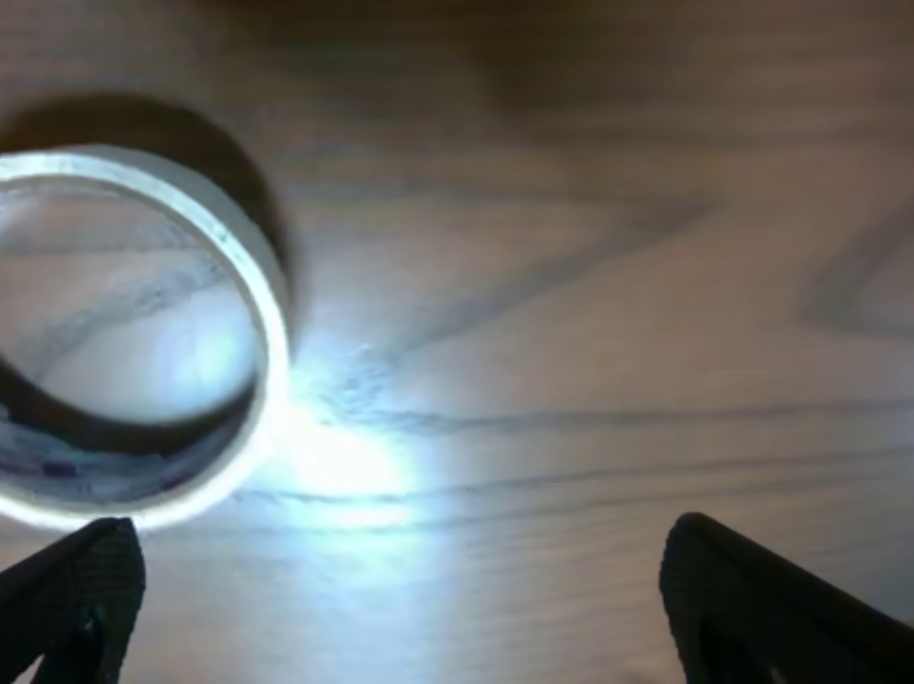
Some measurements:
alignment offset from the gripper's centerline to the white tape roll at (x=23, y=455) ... Left 9.8 cm and down 2.3 cm
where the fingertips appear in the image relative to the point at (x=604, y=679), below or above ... Above
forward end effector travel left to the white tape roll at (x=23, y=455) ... 6.0 cm
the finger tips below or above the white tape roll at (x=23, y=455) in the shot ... Below
